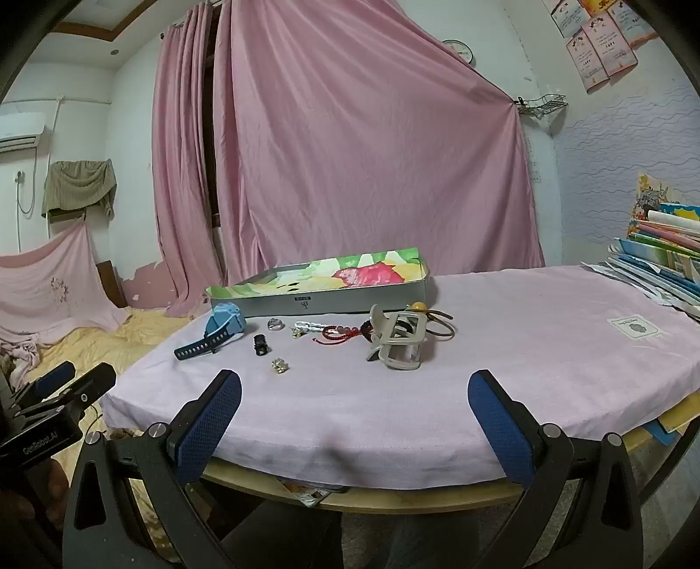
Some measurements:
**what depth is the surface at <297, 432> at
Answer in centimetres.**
15.7 centimetres

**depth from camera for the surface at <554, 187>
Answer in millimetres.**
1022 millimetres

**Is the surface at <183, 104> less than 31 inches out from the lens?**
No

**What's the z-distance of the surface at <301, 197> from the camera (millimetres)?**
1154 millimetres

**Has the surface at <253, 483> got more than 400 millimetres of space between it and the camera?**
No

